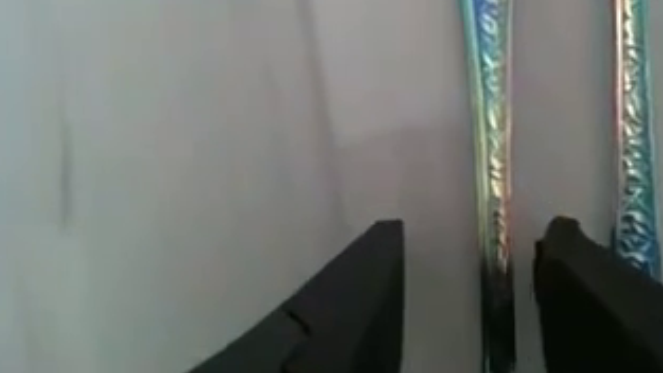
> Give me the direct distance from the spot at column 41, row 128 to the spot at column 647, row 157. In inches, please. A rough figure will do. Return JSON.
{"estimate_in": 4}
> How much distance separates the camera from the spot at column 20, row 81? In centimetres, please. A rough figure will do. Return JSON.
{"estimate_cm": 12}
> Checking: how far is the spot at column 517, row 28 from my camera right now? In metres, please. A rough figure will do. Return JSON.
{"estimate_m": 0.10}
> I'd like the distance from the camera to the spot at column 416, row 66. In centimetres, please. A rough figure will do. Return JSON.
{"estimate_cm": 11}
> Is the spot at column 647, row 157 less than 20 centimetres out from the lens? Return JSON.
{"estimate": true}
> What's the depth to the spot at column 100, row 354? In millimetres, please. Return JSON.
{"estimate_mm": 113}
